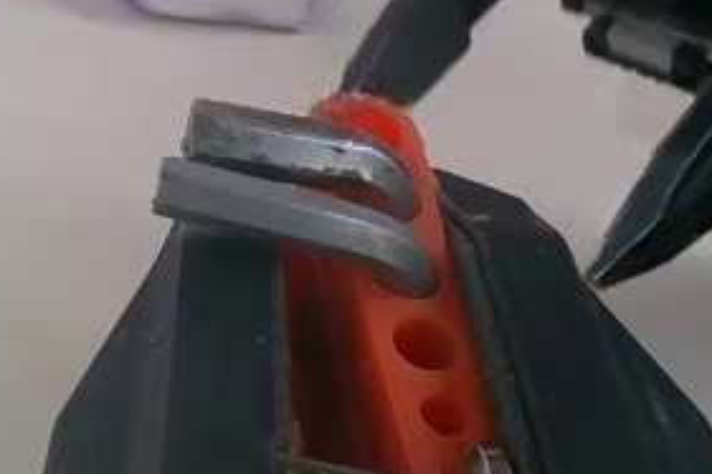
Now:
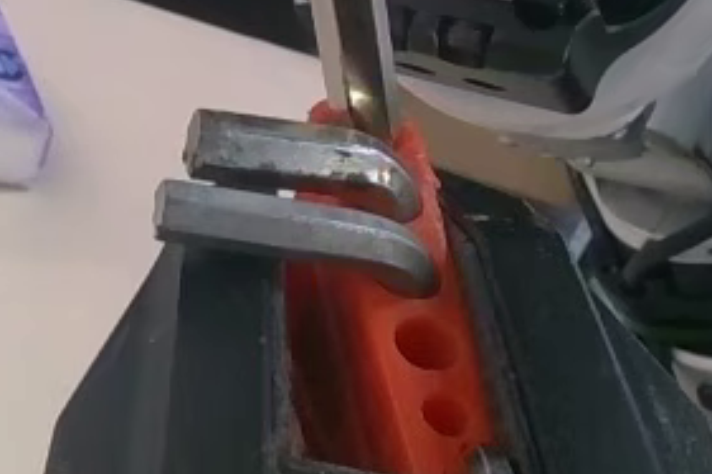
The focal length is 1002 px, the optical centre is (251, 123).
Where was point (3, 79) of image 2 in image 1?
out of view
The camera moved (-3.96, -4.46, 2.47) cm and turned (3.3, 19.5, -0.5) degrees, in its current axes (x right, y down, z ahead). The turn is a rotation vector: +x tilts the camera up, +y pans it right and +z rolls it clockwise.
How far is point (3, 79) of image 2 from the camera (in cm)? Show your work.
In image 1: out of view, so can't triangulate
Depth by eye ≈ 41.8 cm
